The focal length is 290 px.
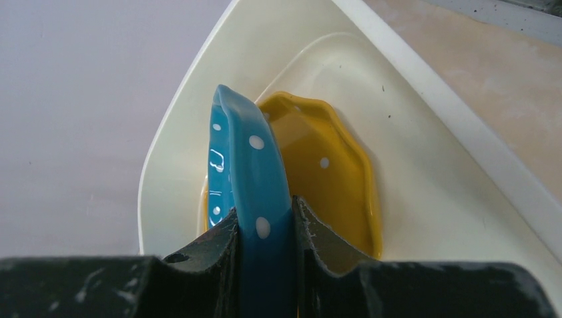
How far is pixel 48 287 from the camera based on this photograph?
1.25 inches

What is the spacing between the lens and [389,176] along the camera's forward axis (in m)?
0.18

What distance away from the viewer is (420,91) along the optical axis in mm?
95

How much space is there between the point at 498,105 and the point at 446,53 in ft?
0.14

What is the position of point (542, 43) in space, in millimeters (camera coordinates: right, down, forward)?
(126, -56, 137)

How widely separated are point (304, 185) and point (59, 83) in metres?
0.31

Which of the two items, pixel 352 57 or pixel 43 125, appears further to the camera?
pixel 43 125

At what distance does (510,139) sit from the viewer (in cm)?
13.9

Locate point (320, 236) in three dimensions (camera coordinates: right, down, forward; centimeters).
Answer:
(1.3, 2.5, 9.2)

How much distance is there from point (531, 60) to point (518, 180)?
10.4cm

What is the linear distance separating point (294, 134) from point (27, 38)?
29.6 centimetres

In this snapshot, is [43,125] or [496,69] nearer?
[496,69]

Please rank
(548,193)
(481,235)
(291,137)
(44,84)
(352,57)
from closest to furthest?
(548,193) → (481,235) → (352,57) → (291,137) → (44,84)

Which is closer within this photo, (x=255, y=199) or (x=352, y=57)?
(x=255, y=199)

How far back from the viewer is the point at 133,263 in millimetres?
35

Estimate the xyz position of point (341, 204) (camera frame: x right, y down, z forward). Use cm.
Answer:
(4.1, 3.0, 19.3)

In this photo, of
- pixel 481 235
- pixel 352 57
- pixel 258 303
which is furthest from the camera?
pixel 352 57

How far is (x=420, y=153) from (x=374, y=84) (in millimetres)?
57

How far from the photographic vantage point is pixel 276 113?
24.3 cm

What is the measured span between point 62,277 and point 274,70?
8.83 inches

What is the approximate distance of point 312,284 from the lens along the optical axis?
73 mm

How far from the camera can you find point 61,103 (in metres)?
0.34

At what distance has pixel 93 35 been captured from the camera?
0.32m
